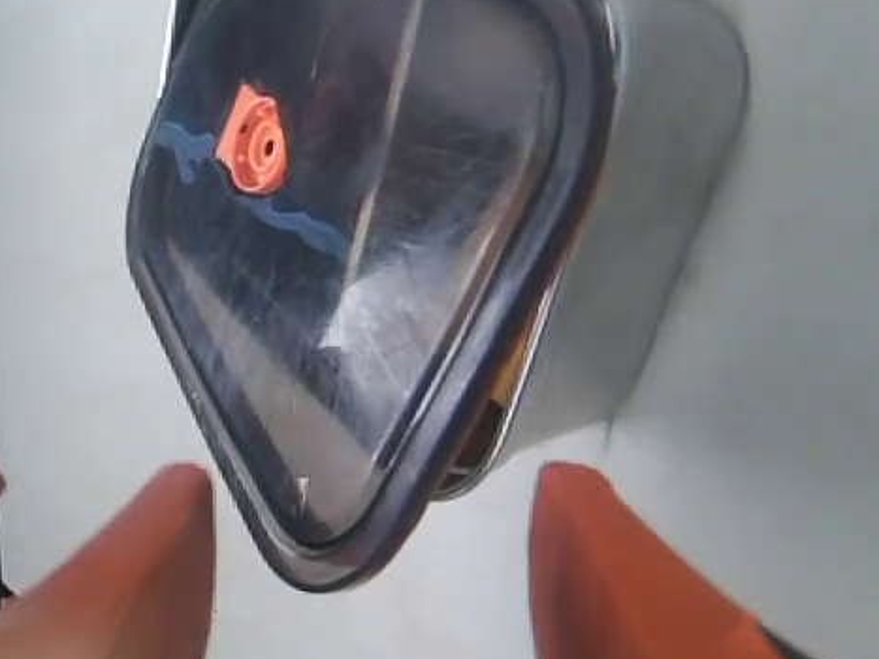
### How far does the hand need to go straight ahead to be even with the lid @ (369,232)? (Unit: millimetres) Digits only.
118

